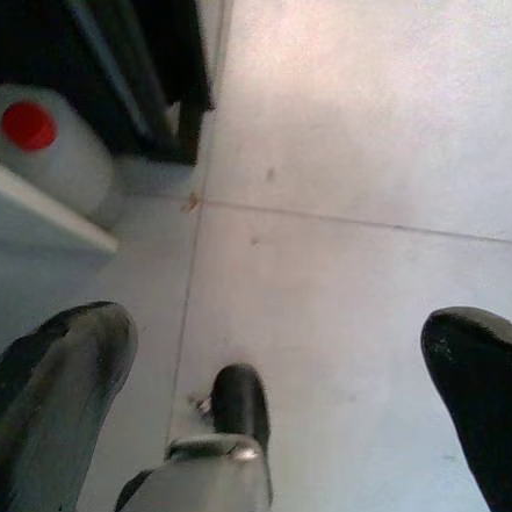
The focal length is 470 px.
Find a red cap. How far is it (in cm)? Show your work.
Pixel: (29, 127)
Edges: (13, 142), (46, 109)
Size in pixels = sqrt((46 - 13)^2 + (142 - 109)^2) = 47 px
True size ≈ 4.3 cm
Distance = focal length * true size / size in pixels = 470 * 4.3 / 47 = 43.0 cm
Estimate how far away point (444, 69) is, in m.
0.677
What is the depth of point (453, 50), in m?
0.681
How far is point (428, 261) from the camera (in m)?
0.620
